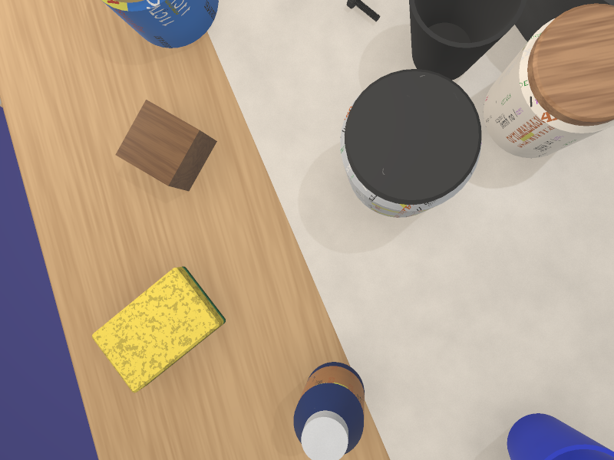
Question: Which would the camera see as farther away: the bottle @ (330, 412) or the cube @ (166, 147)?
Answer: cube

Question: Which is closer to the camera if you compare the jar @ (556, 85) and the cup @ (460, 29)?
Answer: jar

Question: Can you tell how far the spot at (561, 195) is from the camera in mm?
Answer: 444

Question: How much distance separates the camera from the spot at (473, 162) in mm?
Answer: 317

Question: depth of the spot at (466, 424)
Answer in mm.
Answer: 450

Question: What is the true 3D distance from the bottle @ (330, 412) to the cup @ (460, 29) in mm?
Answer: 319

